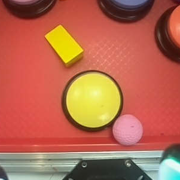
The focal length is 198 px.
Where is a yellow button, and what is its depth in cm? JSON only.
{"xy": [93, 100], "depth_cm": 25.5}
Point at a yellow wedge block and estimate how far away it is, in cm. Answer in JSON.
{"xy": [64, 44], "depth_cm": 27.4}
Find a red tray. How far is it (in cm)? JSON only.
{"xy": [0, 127], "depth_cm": 28.8}
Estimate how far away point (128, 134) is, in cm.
26.0
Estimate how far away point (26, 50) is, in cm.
29.1
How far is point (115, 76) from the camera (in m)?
0.290
